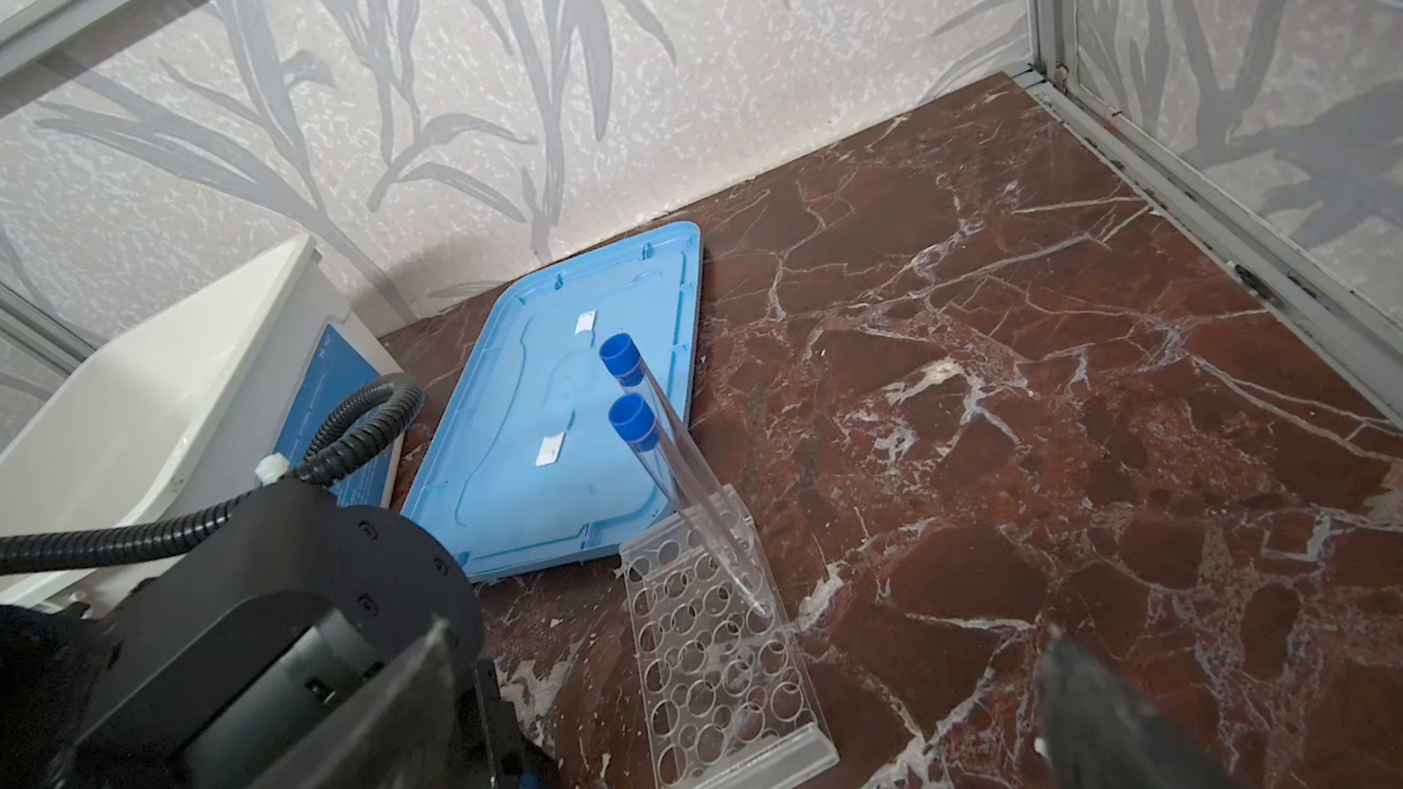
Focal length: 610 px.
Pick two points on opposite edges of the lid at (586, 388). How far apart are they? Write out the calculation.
True size ~ 34.0 cm
Endpoints: (507, 575), (655, 229)
Apparent size = sqrt((655 - 507)**2 + (575 - 229)**2) = 376 px
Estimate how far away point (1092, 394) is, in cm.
34.6
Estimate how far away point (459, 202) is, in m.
0.71
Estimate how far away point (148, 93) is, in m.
0.61
